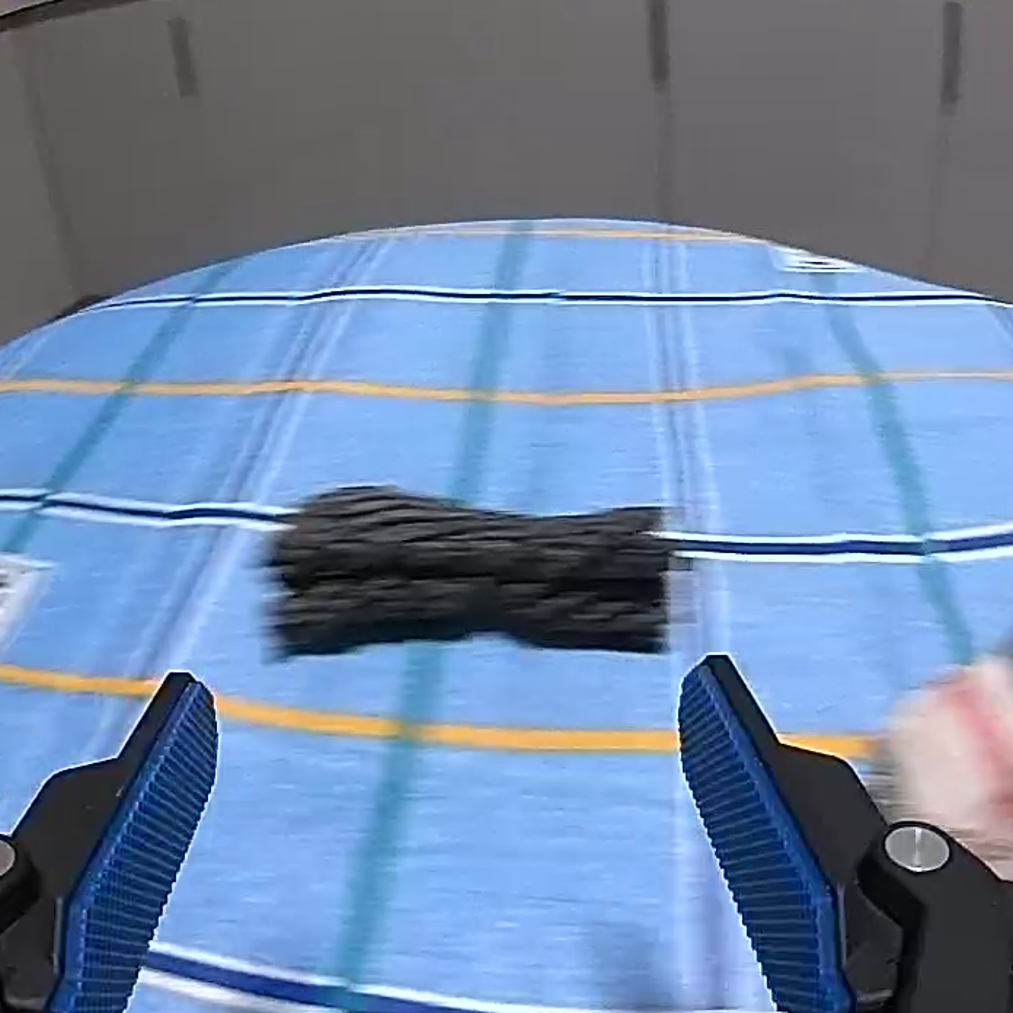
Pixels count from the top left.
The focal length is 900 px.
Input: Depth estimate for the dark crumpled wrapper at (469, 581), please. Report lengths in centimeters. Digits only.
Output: 24.7
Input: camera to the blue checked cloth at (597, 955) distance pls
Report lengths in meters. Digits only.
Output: 0.171
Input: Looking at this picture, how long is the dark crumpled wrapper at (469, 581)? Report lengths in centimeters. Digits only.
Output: 11.3
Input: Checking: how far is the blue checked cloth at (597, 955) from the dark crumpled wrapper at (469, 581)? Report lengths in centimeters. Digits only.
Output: 10.9
